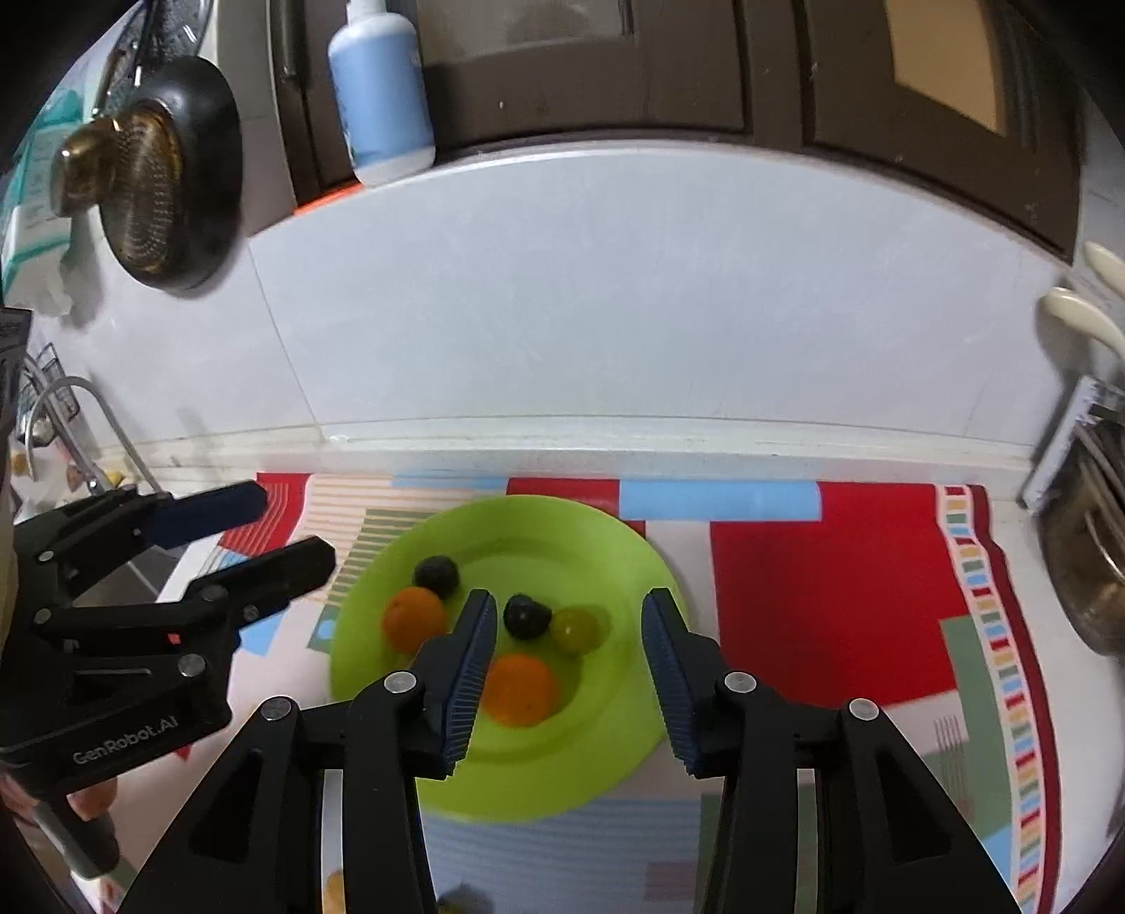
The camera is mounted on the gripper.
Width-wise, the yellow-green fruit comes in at 1.2 in.
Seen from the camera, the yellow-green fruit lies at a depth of 8.9 in.
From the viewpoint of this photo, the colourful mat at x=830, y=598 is 9.6 in away.
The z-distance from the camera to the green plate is 10.7 in.
